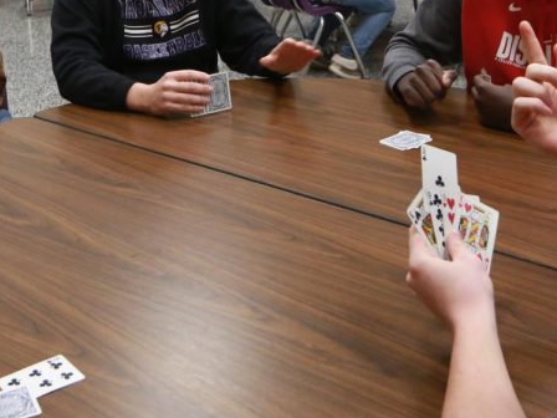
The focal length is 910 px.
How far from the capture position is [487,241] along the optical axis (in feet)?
4.14

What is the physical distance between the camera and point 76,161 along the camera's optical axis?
197 cm

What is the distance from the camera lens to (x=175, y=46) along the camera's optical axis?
9.24 ft

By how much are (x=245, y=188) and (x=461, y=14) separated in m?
0.98

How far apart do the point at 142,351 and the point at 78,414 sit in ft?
0.50

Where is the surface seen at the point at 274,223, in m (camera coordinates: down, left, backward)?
(0.02, 0.01, -1.62)

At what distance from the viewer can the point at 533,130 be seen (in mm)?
1385

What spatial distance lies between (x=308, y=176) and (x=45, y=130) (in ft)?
2.42

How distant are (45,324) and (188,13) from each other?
1726 millimetres

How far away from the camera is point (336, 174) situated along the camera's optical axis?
1.86 m

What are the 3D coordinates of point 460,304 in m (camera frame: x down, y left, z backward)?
(0.11, -0.22, -1.14)

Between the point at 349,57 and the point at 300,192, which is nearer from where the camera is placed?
the point at 300,192

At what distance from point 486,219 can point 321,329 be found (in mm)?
264

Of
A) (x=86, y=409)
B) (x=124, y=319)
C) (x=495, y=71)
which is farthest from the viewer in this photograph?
(x=495, y=71)

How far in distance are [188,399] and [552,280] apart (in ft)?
1.97

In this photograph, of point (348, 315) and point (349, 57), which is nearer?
point (348, 315)

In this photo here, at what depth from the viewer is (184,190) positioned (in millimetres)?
1784

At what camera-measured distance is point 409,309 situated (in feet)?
4.33

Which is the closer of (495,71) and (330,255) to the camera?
(330,255)

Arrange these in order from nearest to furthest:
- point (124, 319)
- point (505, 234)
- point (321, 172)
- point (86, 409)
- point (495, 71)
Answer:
point (86, 409) < point (124, 319) < point (505, 234) < point (321, 172) < point (495, 71)

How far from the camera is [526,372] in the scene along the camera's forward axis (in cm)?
116

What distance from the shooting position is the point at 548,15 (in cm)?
227

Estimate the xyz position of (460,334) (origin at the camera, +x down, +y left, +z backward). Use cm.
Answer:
(14, -21, -110)
